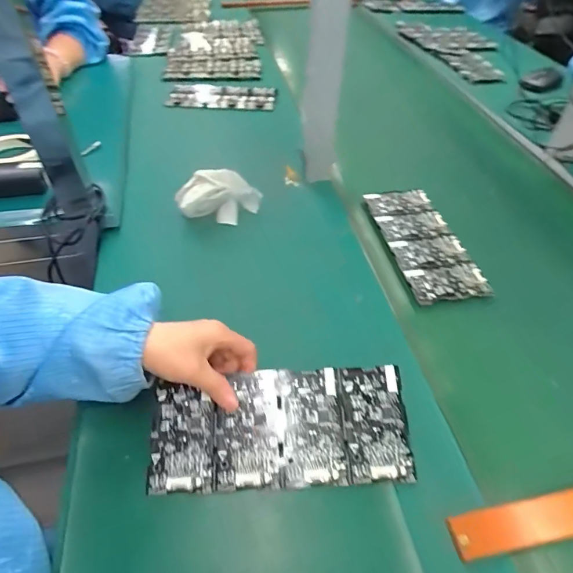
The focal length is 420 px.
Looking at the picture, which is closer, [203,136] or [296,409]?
[296,409]

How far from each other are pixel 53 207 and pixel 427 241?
511 millimetres

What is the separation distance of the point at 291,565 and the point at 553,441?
310 mm

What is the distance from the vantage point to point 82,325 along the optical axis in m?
0.34

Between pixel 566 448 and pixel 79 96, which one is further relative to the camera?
pixel 79 96

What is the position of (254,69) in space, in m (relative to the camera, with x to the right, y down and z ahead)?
(-0.076, -0.513, 0.981)

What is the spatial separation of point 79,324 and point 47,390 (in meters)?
0.07

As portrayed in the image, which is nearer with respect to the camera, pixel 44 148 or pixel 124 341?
pixel 124 341

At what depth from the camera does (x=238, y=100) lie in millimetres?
859

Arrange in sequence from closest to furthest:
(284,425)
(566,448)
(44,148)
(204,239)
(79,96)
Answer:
(284,425) < (566,448) < (204,239) < (44,148) < (79,96)

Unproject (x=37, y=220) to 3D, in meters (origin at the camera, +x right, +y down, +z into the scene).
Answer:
(-0.329, -0.088, 0.550)

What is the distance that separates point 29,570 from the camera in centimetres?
27.2

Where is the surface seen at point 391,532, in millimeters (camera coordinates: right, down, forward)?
(81, 190, 320)

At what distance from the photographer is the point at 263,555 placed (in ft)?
1.04

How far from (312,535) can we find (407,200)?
488 mm

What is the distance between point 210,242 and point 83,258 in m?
0.20

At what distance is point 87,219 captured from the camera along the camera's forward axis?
527 millimetres

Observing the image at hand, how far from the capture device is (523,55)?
0.92 metres

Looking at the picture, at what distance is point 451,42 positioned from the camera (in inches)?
44.68

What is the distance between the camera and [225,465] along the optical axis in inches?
13.98

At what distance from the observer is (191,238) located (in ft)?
1.94

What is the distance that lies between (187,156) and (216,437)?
757 millimetres

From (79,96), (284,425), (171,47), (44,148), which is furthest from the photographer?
(171,47)
